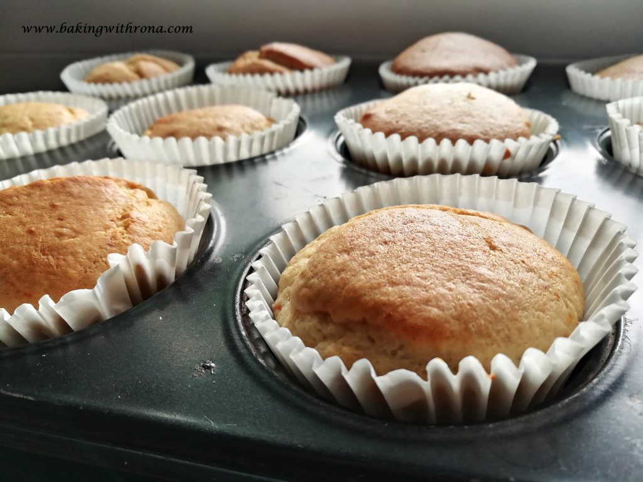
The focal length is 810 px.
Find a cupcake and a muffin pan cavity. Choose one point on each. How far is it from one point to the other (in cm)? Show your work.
Cupcake: at (441, 297), depth ≈ 14.7 cm
Muffin pan cavity: at (331, 405), depth ≈ 14.5 cm
Gap across the image ≈ 2.8 cm
Depth gap = 14.7 - 14.5 = 0.2 cm
Straight-line distance = √(gap across the image² + depth gap²) = √(2.8² + 0.2²) = 2.8 cm
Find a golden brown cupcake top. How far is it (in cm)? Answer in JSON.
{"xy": [427, 290], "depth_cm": 14.9}
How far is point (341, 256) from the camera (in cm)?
16.0
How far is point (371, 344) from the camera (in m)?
0.15
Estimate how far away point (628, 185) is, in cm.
20.5
